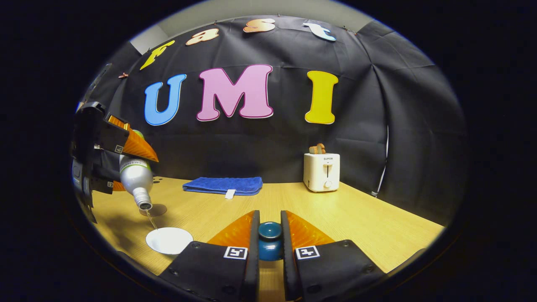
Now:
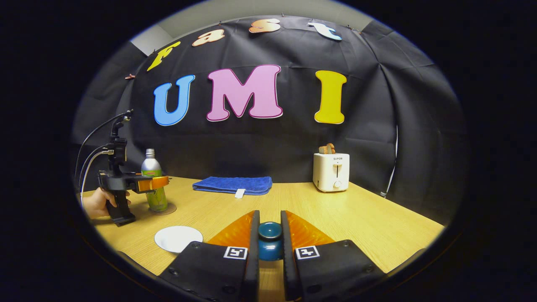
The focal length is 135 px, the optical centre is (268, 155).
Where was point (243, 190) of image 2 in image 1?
[233, 191]
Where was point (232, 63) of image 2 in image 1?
[224, 63]
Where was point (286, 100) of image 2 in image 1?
[277, 99]
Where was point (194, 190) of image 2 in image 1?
[184, 190]
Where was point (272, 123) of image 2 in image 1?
[262, 123]
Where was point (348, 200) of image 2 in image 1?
[340, 200]
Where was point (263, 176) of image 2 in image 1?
[254, 177]
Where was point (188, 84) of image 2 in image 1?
[179, 83]
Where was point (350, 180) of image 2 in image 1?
[341, 180]
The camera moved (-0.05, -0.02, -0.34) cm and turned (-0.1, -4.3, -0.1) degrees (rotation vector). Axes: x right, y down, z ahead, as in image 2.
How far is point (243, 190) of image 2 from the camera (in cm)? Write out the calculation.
In image 1: (233, 191)
Lens distortion: too large to triangulate
Estimated depth ≈ 55.3 cm
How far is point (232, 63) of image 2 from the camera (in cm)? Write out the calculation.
In image 1: (224, 63)
Lens distortion: too large to triangulate
Estimated depth ≈ 55.0 cm
